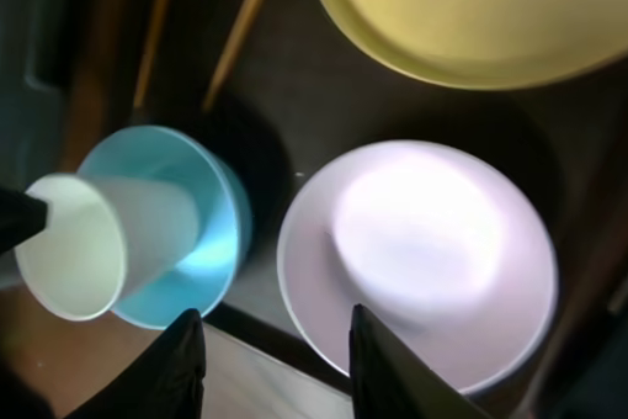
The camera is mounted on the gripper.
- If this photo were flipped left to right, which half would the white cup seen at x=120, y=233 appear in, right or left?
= right
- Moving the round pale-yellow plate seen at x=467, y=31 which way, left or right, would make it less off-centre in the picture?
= left
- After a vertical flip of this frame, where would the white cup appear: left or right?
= left
